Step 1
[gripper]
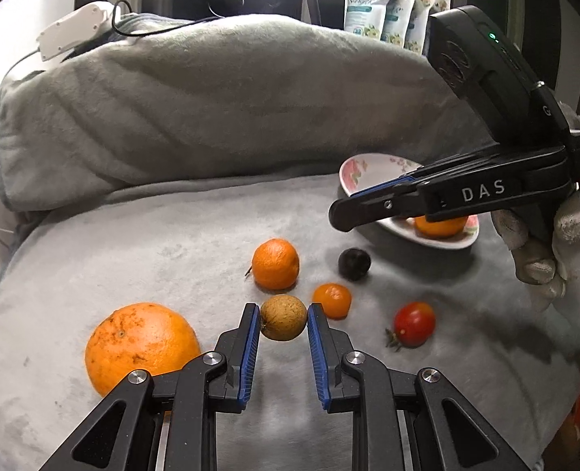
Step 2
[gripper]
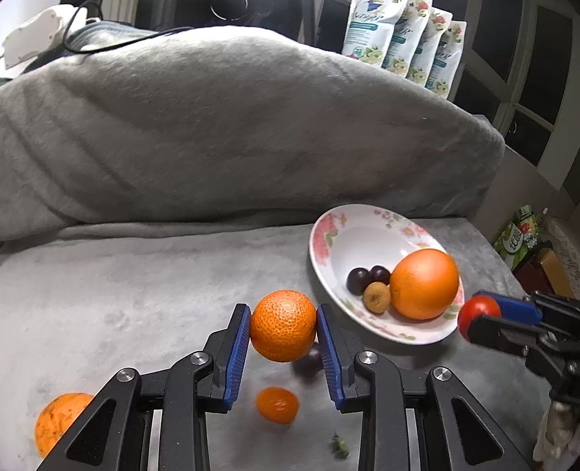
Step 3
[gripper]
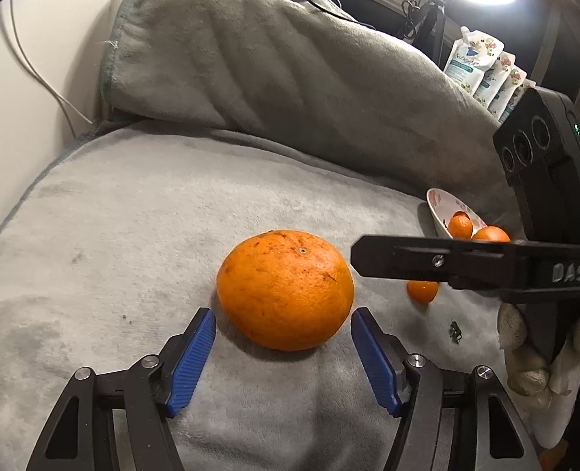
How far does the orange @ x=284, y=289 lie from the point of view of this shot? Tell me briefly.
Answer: Somewhere near 10.6 cm.
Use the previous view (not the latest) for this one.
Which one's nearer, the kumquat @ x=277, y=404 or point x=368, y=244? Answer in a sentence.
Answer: I'd say the kumquat @ x=277, y=404.
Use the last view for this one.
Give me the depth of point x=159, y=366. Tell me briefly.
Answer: About 6.8 cm from the camera.
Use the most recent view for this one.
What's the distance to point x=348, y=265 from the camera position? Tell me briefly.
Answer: Close to 19.7 cm.
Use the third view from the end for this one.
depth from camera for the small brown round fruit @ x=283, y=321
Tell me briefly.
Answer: Approximately 11.4 cm.
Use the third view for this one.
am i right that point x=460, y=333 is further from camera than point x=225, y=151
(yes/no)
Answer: no
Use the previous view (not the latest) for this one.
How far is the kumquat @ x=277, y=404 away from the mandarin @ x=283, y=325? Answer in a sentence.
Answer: I get 6.9 cm.
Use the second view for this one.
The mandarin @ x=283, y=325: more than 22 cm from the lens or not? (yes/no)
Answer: no
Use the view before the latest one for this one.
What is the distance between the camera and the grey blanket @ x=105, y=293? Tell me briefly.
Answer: Roughly 17.1 cm.
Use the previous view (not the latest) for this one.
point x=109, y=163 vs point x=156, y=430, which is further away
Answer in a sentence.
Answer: Point x=109, y=163 is further away.
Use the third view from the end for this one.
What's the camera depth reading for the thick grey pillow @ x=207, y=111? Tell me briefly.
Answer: 22.2 cm or so.
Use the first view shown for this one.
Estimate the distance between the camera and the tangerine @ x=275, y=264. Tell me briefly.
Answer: 17.0 cm.
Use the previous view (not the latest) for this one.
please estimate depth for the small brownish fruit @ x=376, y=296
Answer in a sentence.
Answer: The camera is 20.4 cm from the small brownish fruit @ x=376, y=296.
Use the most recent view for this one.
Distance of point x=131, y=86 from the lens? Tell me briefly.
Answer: Approximately 19.0 cm.
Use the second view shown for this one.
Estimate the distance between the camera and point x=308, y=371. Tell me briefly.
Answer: About 15.6 cm from the camera.
